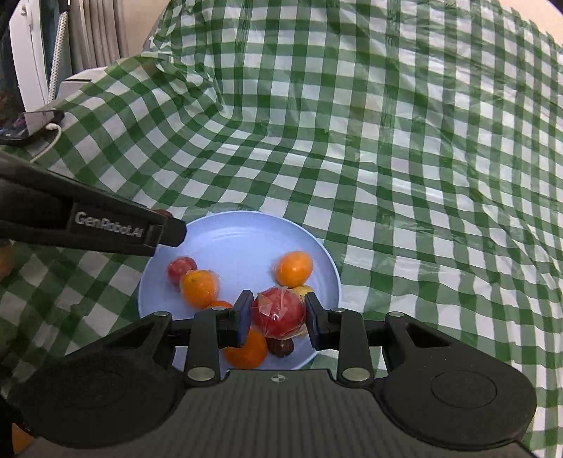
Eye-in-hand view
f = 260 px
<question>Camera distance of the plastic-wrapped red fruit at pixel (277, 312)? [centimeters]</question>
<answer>12.8cm</answer>
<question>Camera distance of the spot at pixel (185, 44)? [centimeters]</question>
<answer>45.7cm</answer>
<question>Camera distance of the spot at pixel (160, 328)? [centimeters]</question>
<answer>7.8cm</answer>
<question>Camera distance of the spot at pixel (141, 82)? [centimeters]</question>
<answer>35.6cm</answer>
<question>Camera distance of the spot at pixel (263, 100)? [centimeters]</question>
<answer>47.6cm</answer>
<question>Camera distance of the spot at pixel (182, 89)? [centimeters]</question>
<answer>41.7cm</answer>
